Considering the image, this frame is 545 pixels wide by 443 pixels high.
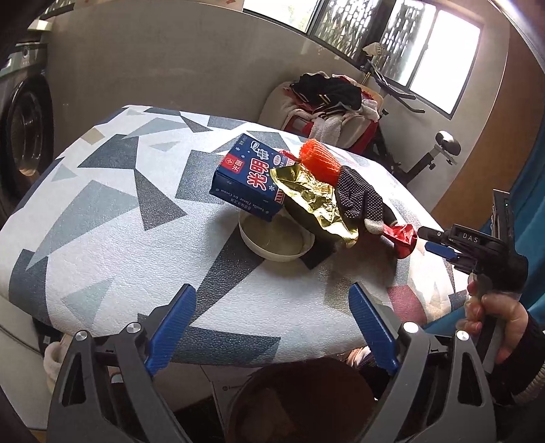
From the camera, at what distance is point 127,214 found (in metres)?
0.20

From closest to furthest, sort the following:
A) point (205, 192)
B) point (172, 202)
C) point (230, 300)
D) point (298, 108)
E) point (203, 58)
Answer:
point (230, 300), point (172, 202), point (205, 192), point (203, 58), point (298, 108)

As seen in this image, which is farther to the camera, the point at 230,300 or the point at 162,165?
the point at 162,165

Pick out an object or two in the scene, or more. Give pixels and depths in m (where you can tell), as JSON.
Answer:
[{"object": "brown bin", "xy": [302, 399]}, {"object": "white bowl", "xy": [272, 238], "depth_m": 0.240}, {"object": "exercise bike", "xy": [437, 150], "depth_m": 0.974}, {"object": "washing machine", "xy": [24, 136]}, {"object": "blue ice cream box", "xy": [245, 177], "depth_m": 0.210}]

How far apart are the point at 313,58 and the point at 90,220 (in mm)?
1550

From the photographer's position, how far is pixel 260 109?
1225mm

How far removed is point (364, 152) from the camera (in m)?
1.28

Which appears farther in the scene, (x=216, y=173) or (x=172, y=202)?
(x=172, y=202)

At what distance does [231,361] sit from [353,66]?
199.2 centimetres

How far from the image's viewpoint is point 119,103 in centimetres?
70.1

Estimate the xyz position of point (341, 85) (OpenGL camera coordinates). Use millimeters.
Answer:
(394, 795, -933)

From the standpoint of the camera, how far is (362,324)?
9.4 centimetres

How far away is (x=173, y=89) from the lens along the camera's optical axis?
0.83m

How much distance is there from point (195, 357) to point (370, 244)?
27.6 cm

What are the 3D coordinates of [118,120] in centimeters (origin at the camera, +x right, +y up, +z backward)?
(-36.2, 25.4, -35.2)

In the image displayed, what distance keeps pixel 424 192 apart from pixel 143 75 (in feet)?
6.13

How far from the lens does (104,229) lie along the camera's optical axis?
171 mm

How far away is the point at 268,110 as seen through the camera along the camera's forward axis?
116.5 cm
